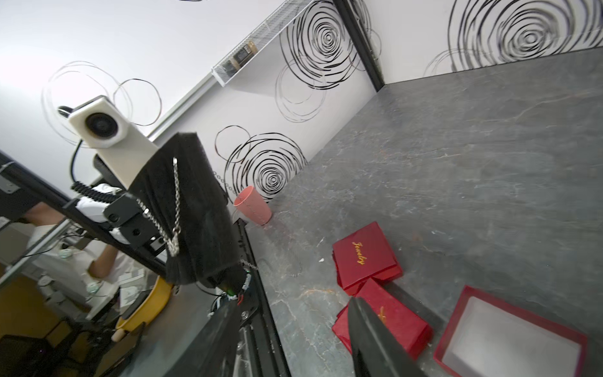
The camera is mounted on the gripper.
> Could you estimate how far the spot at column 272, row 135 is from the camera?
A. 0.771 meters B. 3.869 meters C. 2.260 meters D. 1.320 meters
A. 0.771 meters
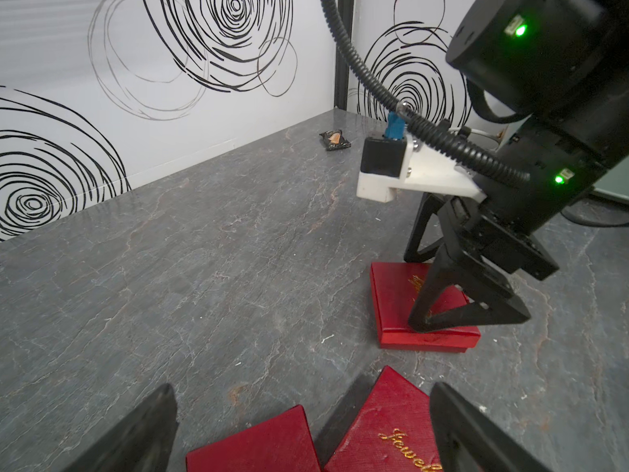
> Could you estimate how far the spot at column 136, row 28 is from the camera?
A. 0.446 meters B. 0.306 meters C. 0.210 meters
A. 0.446 meters
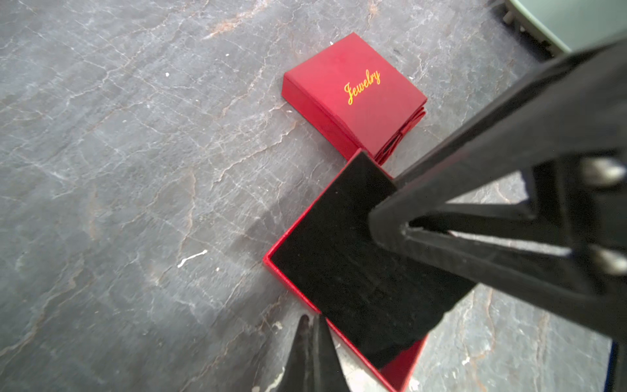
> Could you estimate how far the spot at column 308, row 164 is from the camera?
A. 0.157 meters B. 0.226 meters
A. 0.157 meters
